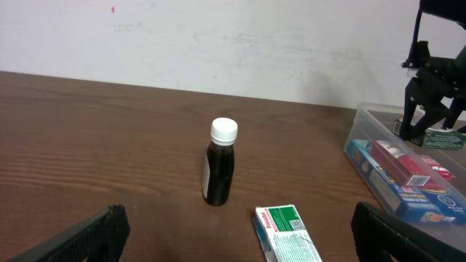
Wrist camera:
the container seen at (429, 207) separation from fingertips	35.0 cm.
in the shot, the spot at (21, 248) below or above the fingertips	Below.
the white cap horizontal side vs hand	Left.
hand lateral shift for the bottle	Left by 1.6 cm.
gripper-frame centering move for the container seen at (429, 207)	Right by 26.4 cm, down by 15.8 cm.
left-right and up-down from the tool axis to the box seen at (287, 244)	Right by 5.5 cm, down by 13.8 cm.
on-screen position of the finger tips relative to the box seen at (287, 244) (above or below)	Above.
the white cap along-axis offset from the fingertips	16.2 cm.
